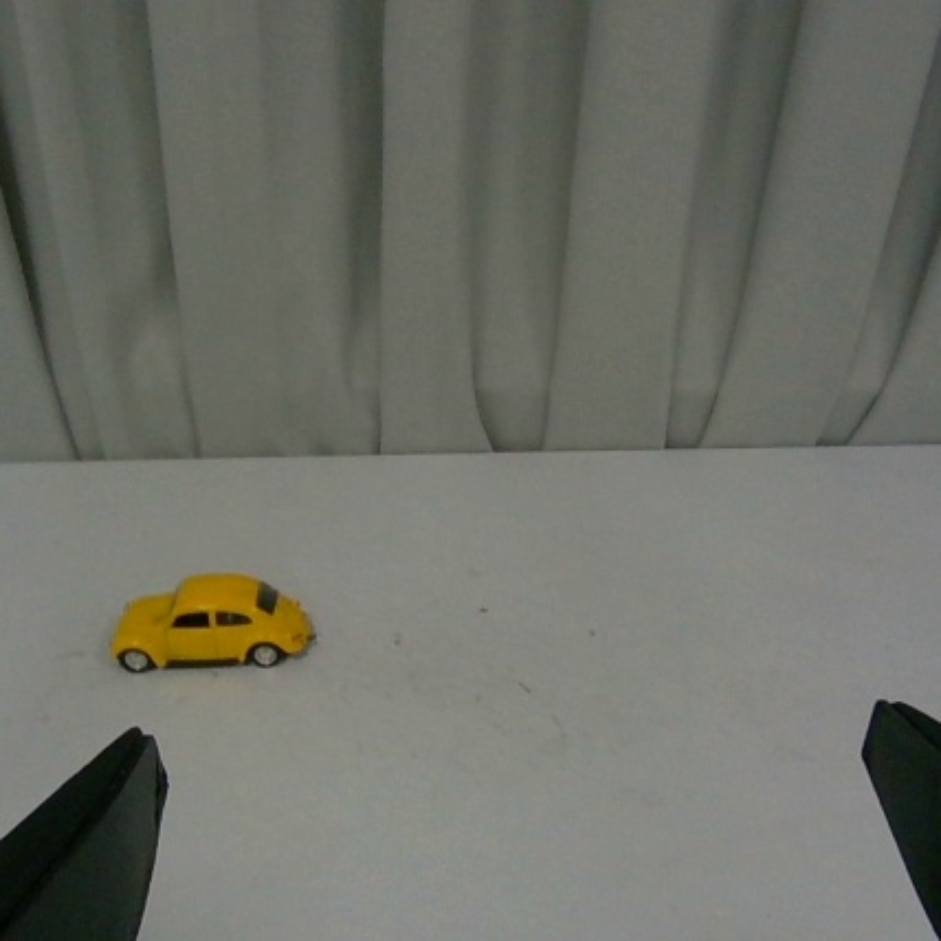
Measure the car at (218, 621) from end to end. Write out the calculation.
Physical size: about 10.5 cm
Opposite edges: (118, 625), (307, 618)
Apparent size = sqrt((307 - 118)^2 + (625 - 618)^2) = 189 px
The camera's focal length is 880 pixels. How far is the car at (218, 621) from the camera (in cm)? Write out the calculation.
Depth = focal length * physical size / apparent size = 880 * 10.5 / 189 = 48.9 cm
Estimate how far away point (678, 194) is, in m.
0.575
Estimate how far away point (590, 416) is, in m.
0.665
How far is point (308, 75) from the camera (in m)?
0.534
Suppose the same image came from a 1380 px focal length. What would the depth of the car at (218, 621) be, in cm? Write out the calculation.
Depth = focal length * physical size / apparent size = 1380 * 10.5 / 189 = 76.7 cm
